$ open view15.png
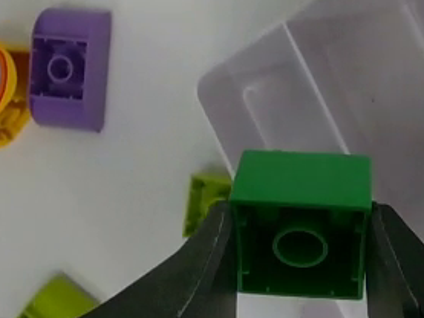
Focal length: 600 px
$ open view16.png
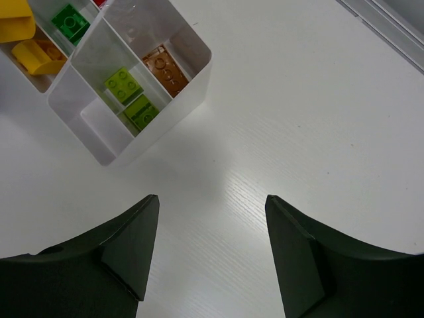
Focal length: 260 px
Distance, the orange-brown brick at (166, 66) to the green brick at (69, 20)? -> 4.9 inches
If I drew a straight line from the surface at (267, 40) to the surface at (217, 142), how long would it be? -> 5.9 inches
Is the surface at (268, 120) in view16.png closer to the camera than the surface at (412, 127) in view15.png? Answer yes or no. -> No
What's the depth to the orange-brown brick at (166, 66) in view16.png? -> 12.2 inches
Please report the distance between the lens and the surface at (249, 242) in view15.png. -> 5.7 inches
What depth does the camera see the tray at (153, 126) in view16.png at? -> 9.7 inches
